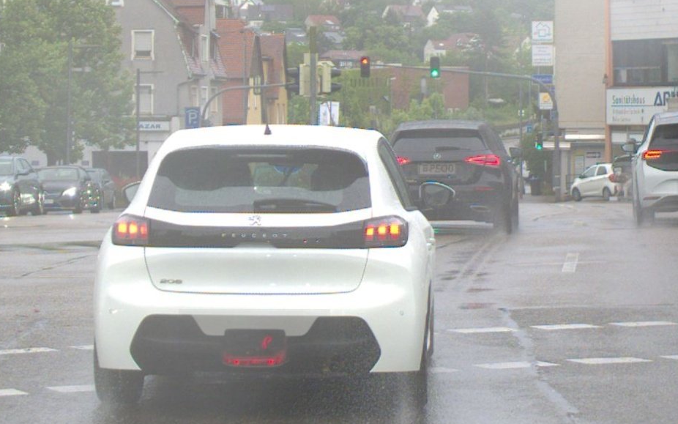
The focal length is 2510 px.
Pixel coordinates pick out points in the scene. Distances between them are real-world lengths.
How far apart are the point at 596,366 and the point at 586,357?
742 millimetres

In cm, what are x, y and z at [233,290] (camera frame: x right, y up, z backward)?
(-50, -37, -1185)

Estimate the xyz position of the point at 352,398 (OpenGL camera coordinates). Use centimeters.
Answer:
(6, -87, -1186)

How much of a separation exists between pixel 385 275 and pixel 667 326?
21.9 ft

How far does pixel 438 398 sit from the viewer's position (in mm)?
11884

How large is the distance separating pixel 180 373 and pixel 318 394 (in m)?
0.65

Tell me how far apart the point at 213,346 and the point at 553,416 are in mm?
1987

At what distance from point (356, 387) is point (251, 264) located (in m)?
0.77

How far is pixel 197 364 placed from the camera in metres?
11.7

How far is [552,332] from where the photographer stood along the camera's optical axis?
17505 millimetres

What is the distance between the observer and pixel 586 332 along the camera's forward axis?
57.5ft

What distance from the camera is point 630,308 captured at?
19.3 metres

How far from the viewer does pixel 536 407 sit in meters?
13.0

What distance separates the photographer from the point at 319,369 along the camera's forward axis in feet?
38.7

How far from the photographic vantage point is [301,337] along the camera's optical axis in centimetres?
1167

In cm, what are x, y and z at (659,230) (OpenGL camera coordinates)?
(396, -22, -3112)

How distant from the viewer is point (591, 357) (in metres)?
15.7

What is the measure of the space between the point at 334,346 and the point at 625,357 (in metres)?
4.48
